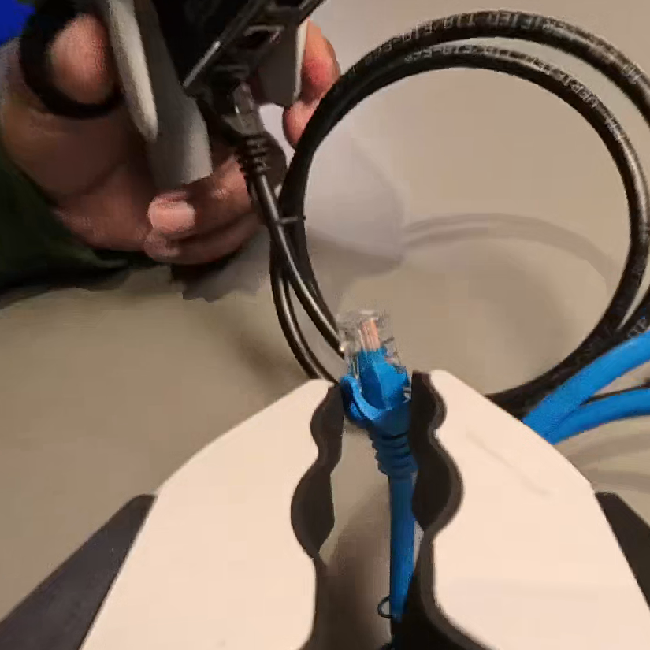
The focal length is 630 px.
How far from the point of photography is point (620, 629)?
6.5cm

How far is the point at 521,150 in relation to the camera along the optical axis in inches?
10.93

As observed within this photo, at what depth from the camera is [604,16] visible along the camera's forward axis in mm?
311

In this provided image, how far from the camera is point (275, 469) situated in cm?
9.8

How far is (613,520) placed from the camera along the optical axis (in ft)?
0.271

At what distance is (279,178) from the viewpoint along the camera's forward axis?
0.267 metres

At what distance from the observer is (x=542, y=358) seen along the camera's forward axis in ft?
0.689

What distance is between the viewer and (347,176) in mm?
310

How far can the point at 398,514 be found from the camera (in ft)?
0.456
